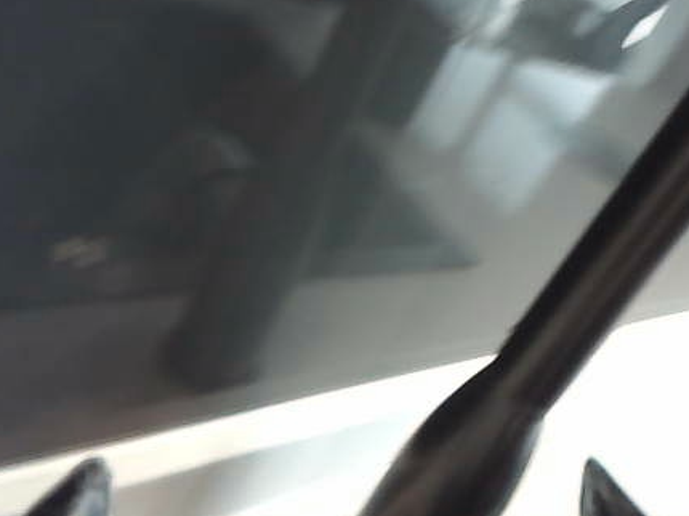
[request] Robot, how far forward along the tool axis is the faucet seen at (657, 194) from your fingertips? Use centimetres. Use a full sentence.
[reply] Moving straight along its axis, the tool tip reaches the level of the faucet seen at (657, 194) after 10.1 centimeters.
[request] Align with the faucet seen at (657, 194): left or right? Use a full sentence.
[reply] With the gripper as reference, the faucet seen at (657, 194) sits to the right.
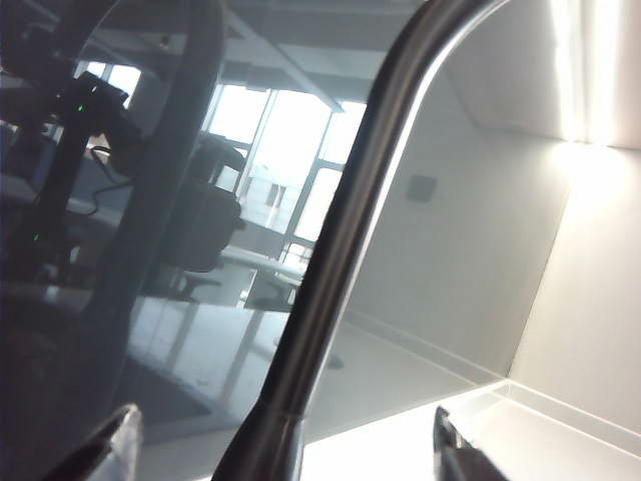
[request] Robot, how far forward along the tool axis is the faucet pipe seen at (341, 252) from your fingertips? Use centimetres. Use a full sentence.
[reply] Moving straight along its axis, the tool tip reaches the level of the faucet pipe seen at (341, 252) after 11.1 centimeters.
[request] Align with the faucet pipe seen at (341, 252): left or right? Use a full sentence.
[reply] With the gripper as reference, the faucet pipe seen at (341, 252) sits to the right.
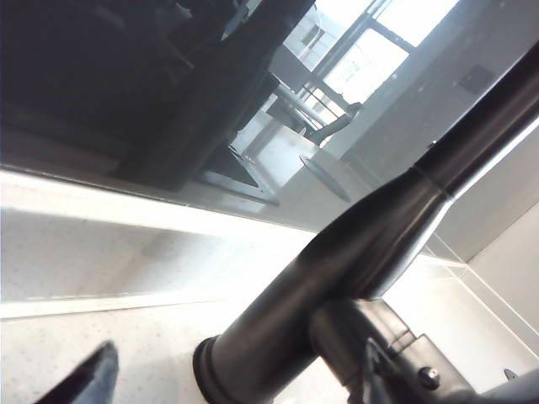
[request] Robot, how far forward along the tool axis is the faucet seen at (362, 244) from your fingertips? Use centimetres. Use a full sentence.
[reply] Moving straight along its axis, the tool tip reaches the level of the faucet seen at (362, 244) after 7.1 centimeters.
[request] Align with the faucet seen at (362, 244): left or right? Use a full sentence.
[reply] With the gripper as reference, the faucet seen at (362, 244) sits to the right.
